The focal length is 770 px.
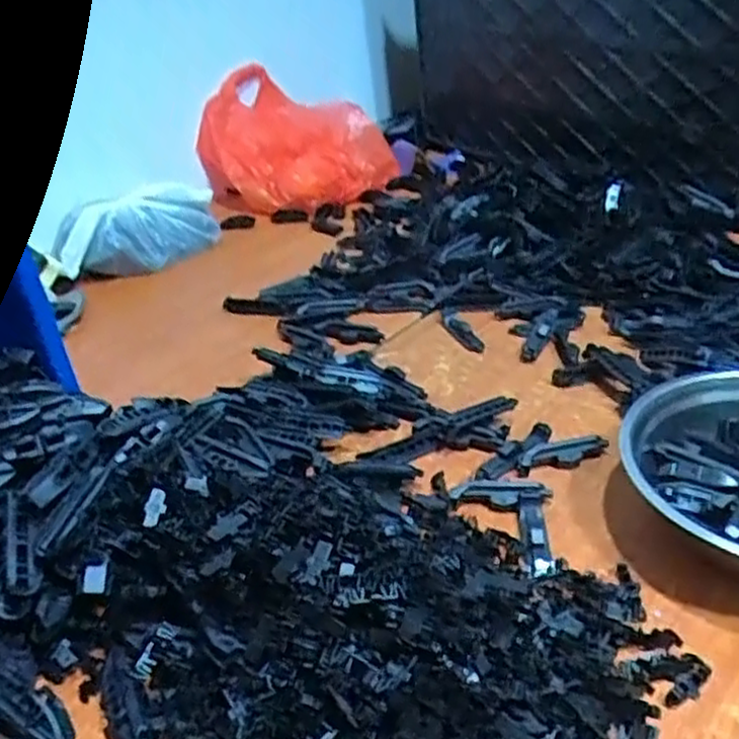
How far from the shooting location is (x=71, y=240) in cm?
95.9

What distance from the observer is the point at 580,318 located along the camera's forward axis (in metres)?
0.785

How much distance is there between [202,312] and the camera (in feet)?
2.952

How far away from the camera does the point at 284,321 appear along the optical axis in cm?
82.6

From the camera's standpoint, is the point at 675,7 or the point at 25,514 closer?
the point at 25,514

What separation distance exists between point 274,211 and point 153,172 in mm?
482

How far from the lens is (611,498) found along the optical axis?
56.4cm

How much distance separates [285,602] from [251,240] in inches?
29.22

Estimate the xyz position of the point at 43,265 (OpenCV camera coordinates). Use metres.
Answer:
(-0.423, -0.134, 0.994)

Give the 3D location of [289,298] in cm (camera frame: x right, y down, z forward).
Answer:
(-9.3, -8.2, 88.5)

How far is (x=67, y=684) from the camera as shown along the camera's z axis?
0.471 meters

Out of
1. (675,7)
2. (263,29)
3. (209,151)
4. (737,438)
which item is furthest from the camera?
(263,29)

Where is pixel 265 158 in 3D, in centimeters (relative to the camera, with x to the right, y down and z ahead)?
(-15.8, -32.1, 116.9)

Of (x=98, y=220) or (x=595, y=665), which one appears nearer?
(x=595, y=665)

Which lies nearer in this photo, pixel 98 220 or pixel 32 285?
pixel 32 285

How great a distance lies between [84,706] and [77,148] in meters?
1.292

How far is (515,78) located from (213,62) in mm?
653

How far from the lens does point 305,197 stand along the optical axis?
112.5 centimetres

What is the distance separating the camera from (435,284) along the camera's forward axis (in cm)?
87.2

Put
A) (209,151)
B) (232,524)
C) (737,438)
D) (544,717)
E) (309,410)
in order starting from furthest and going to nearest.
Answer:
1. (209,151)
2. (309,410)
3. (737,438)
4. (232,524)
5. (544,717)

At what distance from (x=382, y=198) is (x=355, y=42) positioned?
402 millimetres

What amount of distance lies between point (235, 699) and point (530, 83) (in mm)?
982

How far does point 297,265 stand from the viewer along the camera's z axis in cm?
96.8
